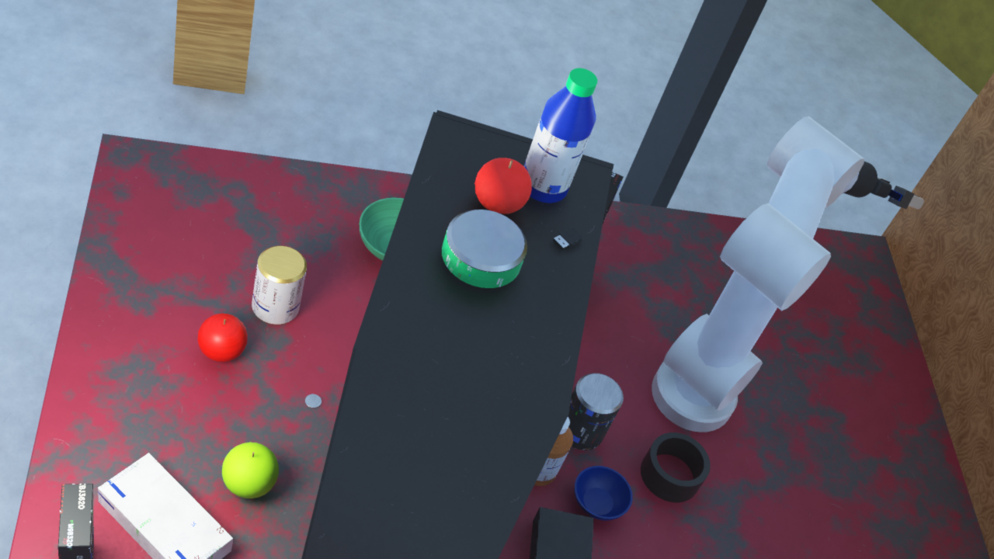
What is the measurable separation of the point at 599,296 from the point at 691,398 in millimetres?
261

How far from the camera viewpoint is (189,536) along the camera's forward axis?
5.513 feet

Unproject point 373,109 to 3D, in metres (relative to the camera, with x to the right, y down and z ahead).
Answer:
(-0.324, -0.444, 3.322)

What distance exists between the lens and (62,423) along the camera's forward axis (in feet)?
5.857

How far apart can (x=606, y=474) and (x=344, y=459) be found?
2.171 feet

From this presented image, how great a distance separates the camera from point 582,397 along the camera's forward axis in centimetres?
188.8

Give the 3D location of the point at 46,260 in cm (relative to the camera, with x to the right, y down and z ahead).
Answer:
(-98.3, -4.2, 277.4)

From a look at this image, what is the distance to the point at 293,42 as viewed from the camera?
3.420m

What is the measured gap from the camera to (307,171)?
2.205m

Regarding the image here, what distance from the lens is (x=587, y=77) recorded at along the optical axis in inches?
51.48

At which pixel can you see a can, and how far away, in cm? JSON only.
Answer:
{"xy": [593, 409], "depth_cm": 188.1}

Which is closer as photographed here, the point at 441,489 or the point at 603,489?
the point at 441,489

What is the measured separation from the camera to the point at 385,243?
7.008ft

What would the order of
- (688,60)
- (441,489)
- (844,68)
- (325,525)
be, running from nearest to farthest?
(441,489) < (325,525) < (688,60) < (844,68)

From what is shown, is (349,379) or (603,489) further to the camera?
(603,489)

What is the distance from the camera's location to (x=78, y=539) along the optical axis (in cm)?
151.6

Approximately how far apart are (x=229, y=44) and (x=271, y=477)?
1.650 m

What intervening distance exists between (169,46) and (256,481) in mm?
1869
